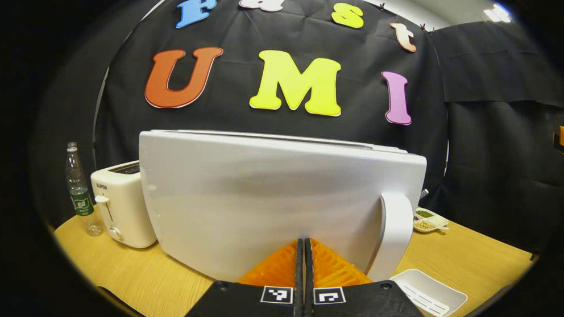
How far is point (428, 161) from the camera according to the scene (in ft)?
2.199

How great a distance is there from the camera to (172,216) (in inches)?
6.52

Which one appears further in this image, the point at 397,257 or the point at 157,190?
the point at 157,190

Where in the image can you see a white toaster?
(121,205)

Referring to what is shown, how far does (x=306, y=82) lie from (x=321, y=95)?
0.258 feet

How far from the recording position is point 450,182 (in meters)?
0.639

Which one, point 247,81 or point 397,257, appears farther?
point 247,81

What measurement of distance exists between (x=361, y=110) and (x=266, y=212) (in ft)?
2.091

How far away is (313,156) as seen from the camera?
12.8cm

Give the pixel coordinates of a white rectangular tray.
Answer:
[427, 293]

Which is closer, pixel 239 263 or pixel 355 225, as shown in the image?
pixel 355 225

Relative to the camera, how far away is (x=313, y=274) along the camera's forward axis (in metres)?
0.085

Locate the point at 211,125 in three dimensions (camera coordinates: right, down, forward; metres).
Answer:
(-0.242, -0.124, 0.574)

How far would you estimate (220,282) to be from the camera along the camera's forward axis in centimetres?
6.7

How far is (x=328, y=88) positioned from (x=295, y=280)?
680mm

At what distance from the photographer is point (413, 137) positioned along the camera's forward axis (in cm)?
65.7

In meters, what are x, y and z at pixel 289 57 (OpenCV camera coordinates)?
(0.012, -0.439, 0.600)

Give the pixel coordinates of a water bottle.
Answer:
[78, 191]

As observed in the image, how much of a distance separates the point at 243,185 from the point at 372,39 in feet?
3.171

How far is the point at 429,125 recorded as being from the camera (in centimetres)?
66.2
